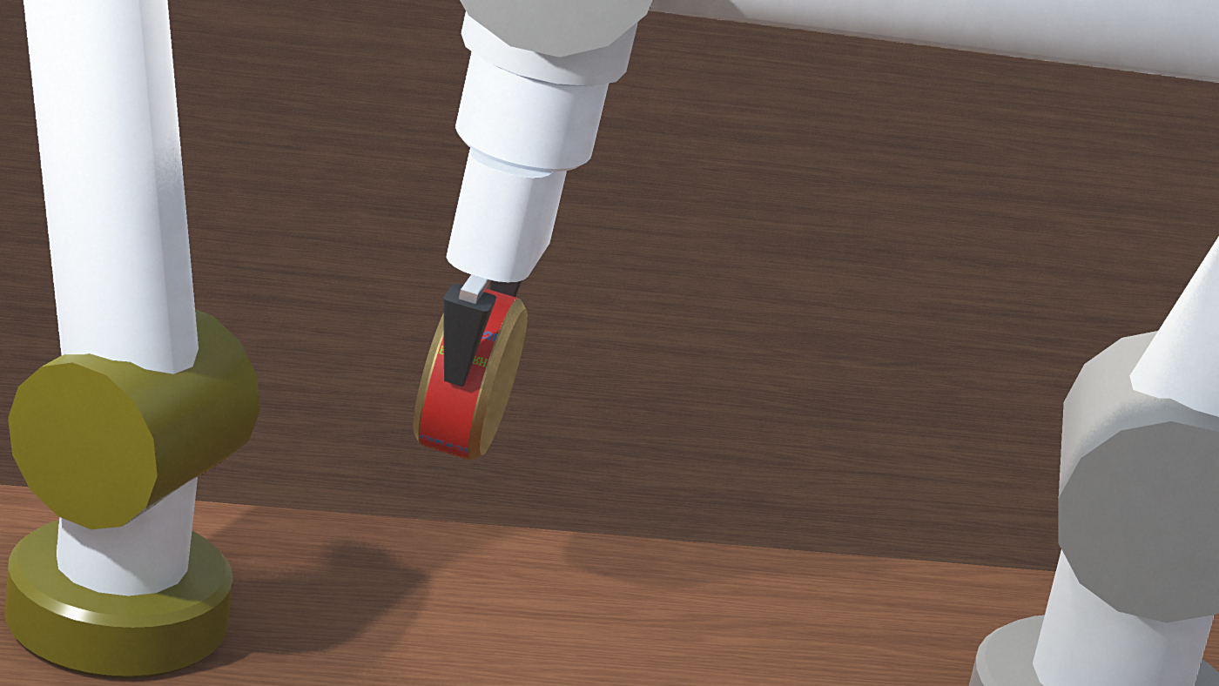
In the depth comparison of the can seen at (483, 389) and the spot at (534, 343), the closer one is the can seen at (483, 389).
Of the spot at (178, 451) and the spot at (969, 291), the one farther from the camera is the spot at (969, 291).
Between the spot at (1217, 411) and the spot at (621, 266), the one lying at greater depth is the spot at (621, 266).
